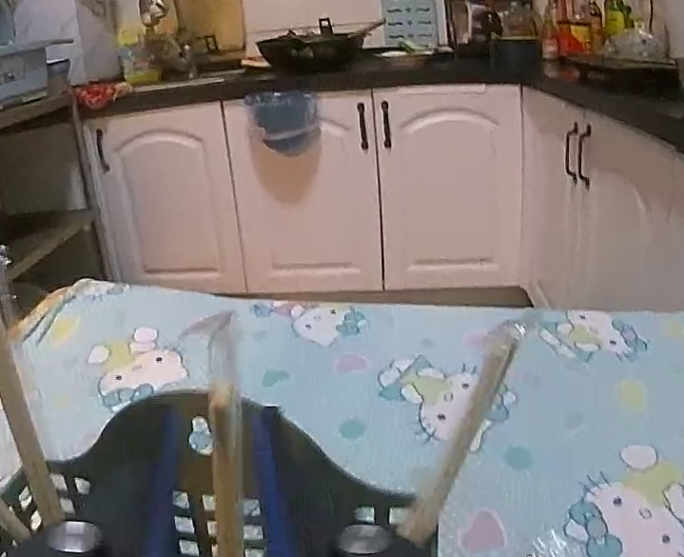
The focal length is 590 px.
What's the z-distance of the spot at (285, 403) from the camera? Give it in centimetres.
About 46.1 cm from the camera.
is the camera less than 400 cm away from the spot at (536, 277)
yes
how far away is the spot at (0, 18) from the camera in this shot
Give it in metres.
Roughly 1.369 m.
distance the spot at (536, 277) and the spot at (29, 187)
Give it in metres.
It comes to 1.531 m.
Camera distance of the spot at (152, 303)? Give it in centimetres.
Close to 62.5 cm.
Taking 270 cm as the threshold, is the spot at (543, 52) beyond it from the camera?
no
